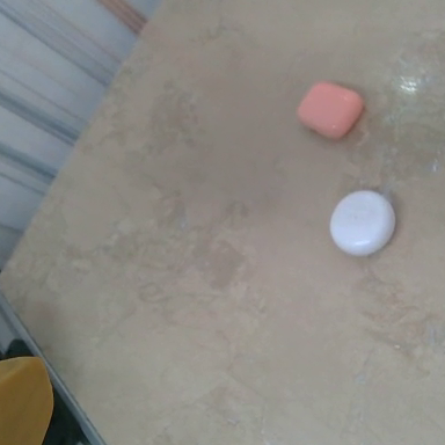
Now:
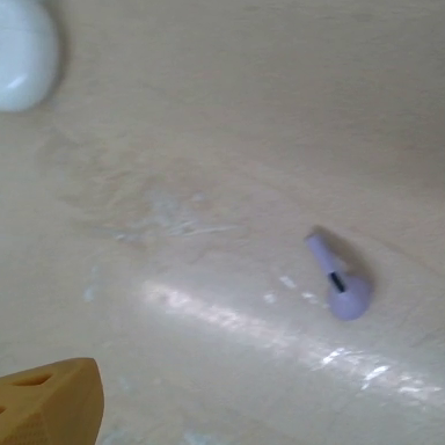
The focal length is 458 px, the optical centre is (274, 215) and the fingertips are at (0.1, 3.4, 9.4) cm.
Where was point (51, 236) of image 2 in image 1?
[345, 335]
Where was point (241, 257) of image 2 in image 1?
out of view
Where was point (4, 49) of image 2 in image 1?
[366, 222]
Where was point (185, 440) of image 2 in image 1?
out of view
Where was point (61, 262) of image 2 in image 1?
[347, 353]
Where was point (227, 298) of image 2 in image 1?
out of view
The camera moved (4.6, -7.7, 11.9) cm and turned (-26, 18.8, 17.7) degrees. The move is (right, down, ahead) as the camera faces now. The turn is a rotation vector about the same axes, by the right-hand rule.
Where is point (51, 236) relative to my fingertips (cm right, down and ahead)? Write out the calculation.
Match in image 1: (345, 335)
Lens distortion: small
Without the rotation = (345, 335) rotated by (26, -18.8, -17.7) degrees = (193, 121)
Disparity in x = 193 − 51 = 142 px
Pixels from centre = 193 − 274 = -81 px
Depth = (focal length × move right − pixels from centre × move ahead) / disparity = (458 × 4.6 − (-81) × 11.9) / 142 = (2106.8 − (-963.9)) / 142 = 3070.7 / 142 = 21.6 cm
Right of the camera = (x − centre x) × depth / focal length = (51 − 274) × 21.6 / 458 = -10.5 cm
Down from the camera = (y − centre y) × depth / focal length = (236 − 215) × 21.6 / 458 = 1.0 cm
From the fingertips = (right, down, depth) − fingertips = (-10.5, 1.0, 21.6) − (0.1, 3.4, 9.4) = (-10.6, -2.4, 12.2) cm
Between the fingers? no
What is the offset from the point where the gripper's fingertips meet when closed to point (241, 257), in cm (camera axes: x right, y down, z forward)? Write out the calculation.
Match in image 1: out of view, so can't triangulate
Depth ≈ 18.0 cm
Right of the camera = (x − centre x) × depth / focal length = (241 − 274) × 18.0 / 458 = -1.3 cm
Down from the camera = (y − centre y) × depth / focal length = (257 − 215) × 18.0 / 458 = 1.7 cm
From the fingertips = (right, down, depth) − fingertips = (-1.3, 1.7, 18.0) − (0.1, 3.4, 9.4) = (-1.4, -1.7, 8.6) cm
Between the fingers? no
